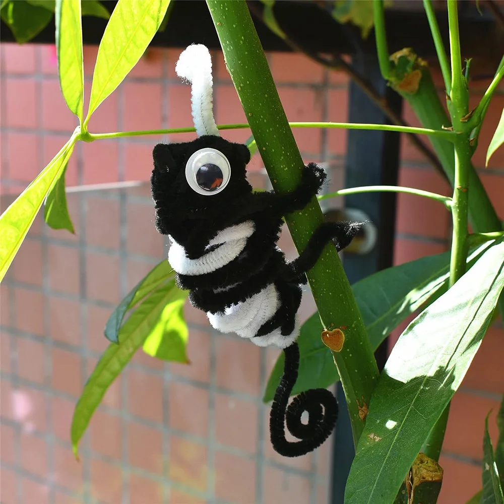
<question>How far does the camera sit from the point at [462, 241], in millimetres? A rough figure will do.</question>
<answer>317 mm</answer>
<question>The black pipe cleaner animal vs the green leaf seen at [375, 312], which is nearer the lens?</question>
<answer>the black pipe cleaner animal</answer>
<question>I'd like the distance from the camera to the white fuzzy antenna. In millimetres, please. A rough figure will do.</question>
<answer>291 mm</answer>
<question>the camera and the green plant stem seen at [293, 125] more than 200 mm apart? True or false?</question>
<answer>true</answer>
